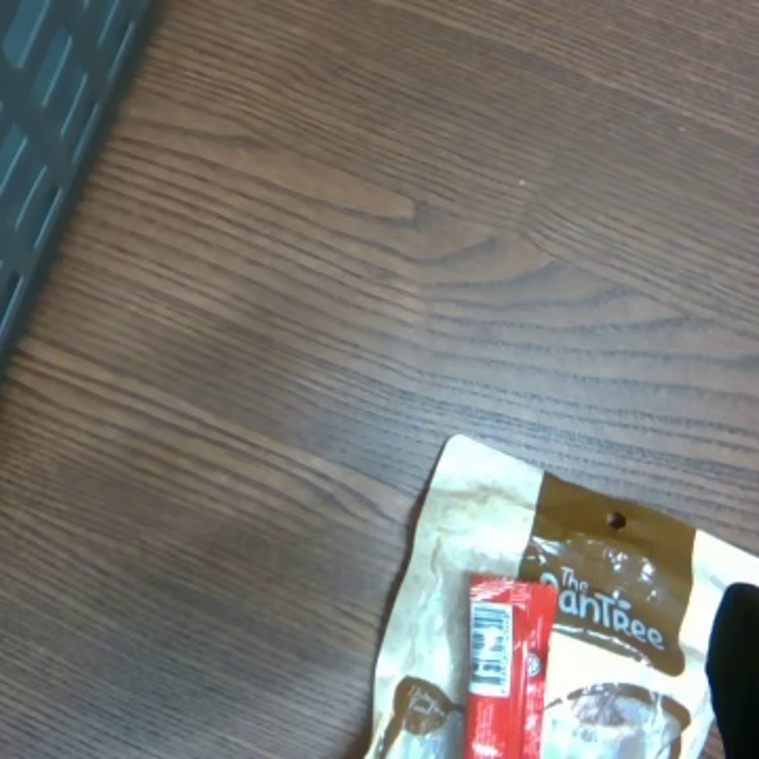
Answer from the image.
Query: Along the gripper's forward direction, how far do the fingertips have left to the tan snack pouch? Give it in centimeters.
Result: 14.5 centimetres
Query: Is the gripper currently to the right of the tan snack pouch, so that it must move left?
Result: no
